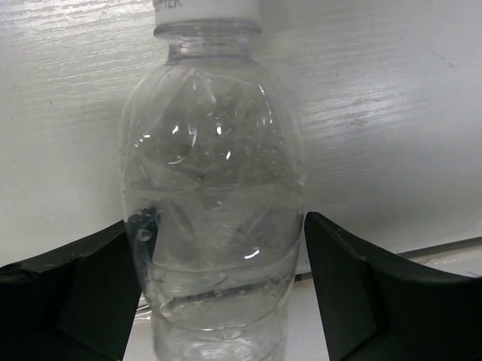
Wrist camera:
The bottle closer than 0.8 inches to the fingertips?
=> nope
